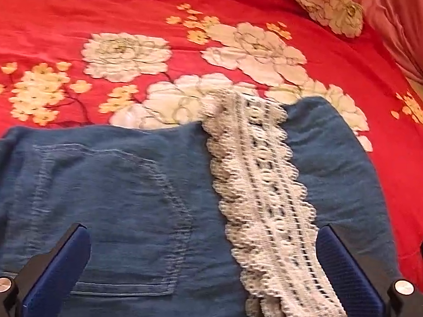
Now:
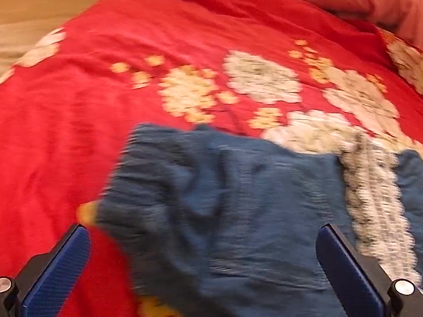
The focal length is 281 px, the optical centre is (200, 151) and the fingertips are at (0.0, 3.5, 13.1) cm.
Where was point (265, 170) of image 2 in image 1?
[81, 162]
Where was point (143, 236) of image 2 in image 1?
out of view
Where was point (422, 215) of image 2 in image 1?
[331, 174]
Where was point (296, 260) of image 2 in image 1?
[111, 264]
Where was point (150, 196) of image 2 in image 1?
out of view
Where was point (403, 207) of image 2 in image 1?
[296, 171]
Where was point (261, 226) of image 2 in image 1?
[58, 230]
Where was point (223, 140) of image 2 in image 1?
[39, 139]
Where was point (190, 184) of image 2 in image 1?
out of view
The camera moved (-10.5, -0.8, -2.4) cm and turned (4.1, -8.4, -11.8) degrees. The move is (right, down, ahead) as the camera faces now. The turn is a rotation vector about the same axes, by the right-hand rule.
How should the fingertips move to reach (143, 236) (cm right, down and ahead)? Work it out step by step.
In image 1: out of view, so can't triangulate
Depth by eye ~ 14.3 cm
Right of the camera ~ -3.0 cm
Down from the camera ~ 4.5 cm
Offset = (right, down, depth) - fingertips = (-3.0, 4.5, 14.3) - (0.0, 3.5, 13.1) = (-3.0, 1.0, 1.2) cm
Between the fingers? maybe
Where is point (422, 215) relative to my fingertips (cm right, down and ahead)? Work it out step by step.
In image 1: (331, 174)
Lens distortion: too large to triangulate
Depth by eye ~ 23.0 cm
Right of the camera ~ 24.3 cm
Down from the camera ~ 7.0 cm
Offset = (right, down, depth) - fingertips = (24.3, 7.0, 23.0) - (0.0, 3.5, 13.1) = (24.3, 3.5, 9.9) cm
Between the fingers? no
